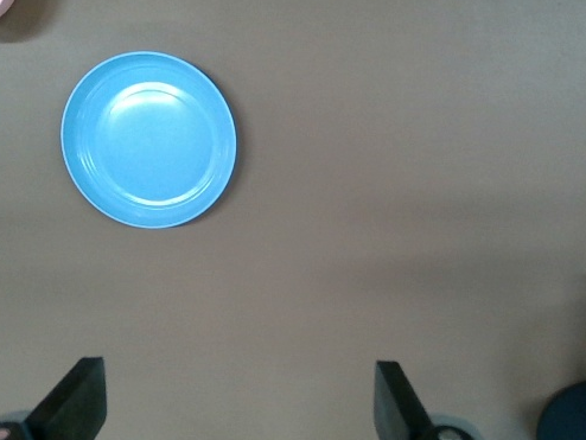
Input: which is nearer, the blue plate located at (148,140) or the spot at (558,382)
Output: blue plate located at (148,140)
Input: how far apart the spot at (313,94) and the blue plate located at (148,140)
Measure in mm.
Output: 199
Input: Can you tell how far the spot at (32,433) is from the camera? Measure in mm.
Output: 111
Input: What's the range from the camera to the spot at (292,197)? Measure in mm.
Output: 552
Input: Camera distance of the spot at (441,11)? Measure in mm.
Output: 506
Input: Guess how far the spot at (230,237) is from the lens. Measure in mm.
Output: 562
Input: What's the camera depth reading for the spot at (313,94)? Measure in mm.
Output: 524
